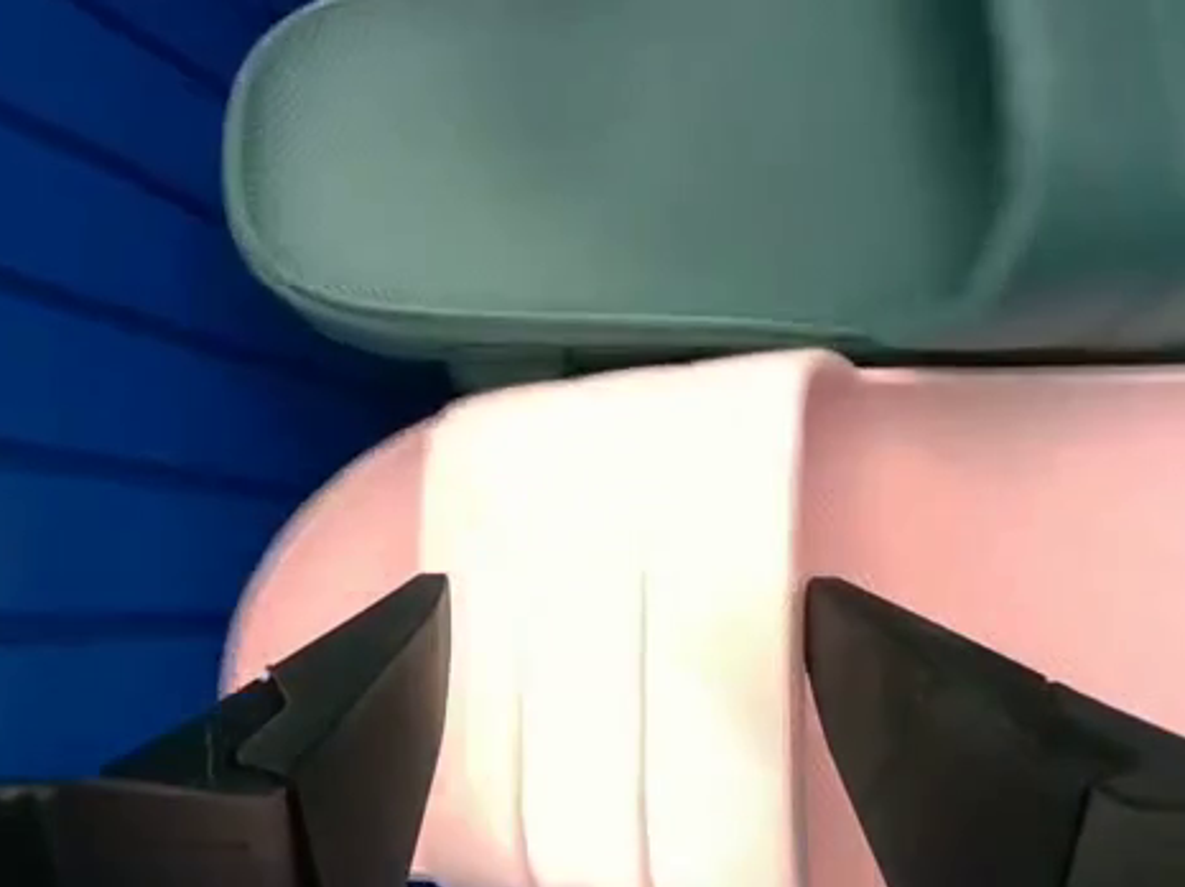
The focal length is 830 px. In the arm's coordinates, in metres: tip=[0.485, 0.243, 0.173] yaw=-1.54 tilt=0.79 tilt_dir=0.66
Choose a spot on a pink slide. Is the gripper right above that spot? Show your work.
Pink slide: at (755, 587)
Where the gripper would land: (669, 617)
Error right in the image ≈ 0.013 m
Error up in the image ≈ 0.004 m
Image right, in the arm's axes = (cos(yaw), sin(yaw)) = (cos(-1.54), sin(-1.54)) = (0.031, -1.000)
Image up, in the arm's axes = (-sin(yaw), cos(yaw)) = (1.000, 0.031)
Move = error right · image right + error up · image up = 0.013 · (0.031, -1.000) + 0.004 · (1.000, 0.031) = (0.004, -0.013) m
New position = tip + move = (0.485, 0.243) + (0.004, -0.013) = (0.489, 0.230) m
Distance to move = √(0.004² + (-0.013)²) = 0.014 m
Lined up (within 0.02 m)? 0.014 < 0.02, so yes
